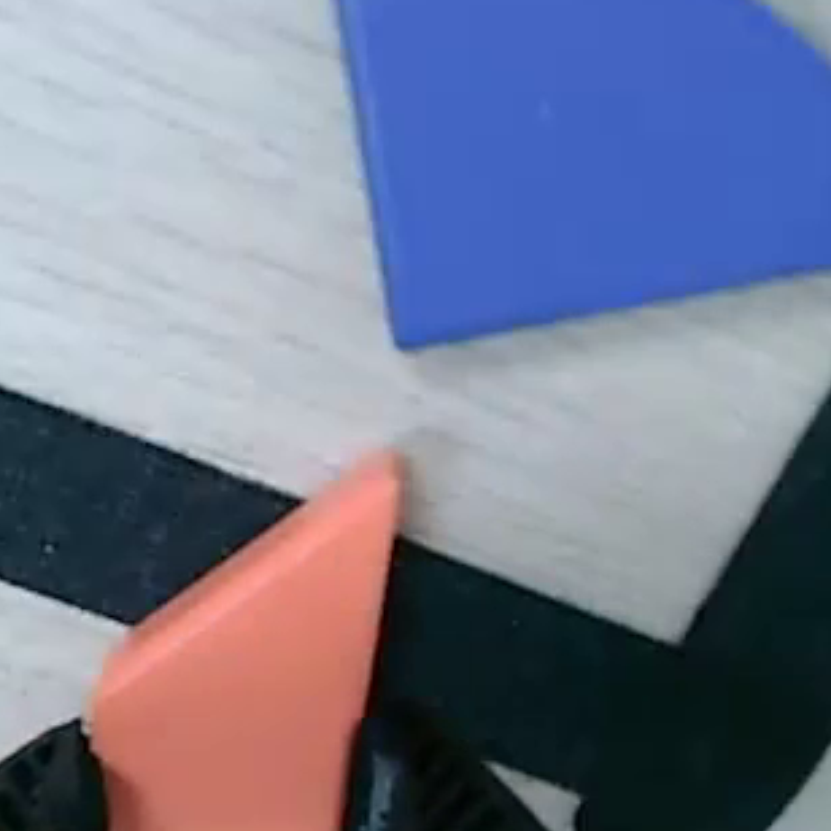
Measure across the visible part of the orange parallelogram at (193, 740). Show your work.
Actual size ≈ 2.6 cm
Opposite edges: (84, 721), (347, 768)
Size in the image = √((347 - 84)² + (768 - 721)²) = 267 px
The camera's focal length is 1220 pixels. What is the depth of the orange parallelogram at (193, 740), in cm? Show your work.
Depth = focal length · actual size / size in the image = 1220 · 2.6 / 267 = 11.9 cm
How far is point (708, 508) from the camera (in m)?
0.110
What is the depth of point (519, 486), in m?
0.110
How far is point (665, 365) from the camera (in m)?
0.105
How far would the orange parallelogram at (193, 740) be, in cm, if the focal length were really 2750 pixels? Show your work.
Depth = focal length · actual size / size in the image = 2750 · 2.6 / 267 = 26.8 cm
